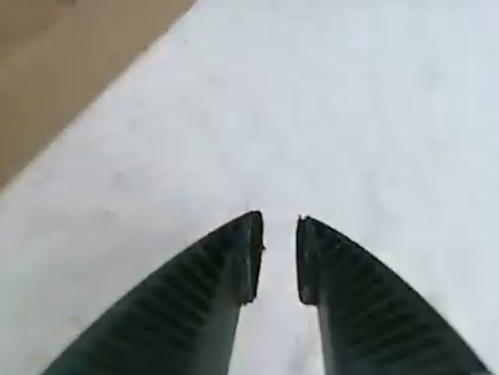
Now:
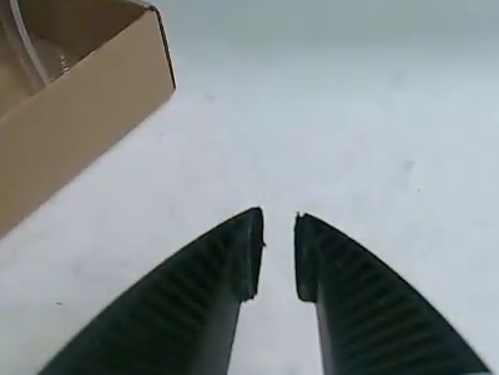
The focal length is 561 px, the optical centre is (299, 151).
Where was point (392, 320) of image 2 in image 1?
on the gripper
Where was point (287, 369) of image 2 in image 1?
hidden
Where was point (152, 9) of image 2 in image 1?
out of view
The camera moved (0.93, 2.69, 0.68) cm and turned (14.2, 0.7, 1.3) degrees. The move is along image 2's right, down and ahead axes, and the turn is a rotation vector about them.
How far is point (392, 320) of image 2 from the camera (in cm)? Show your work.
In image 1: it moves with the camera, so can't triangulate
Estimated depth ≈ 9.9 cm
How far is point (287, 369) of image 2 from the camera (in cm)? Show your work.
In image 1: hidden, so can't triangulate
Estimated depth ≈ 20.2 cm
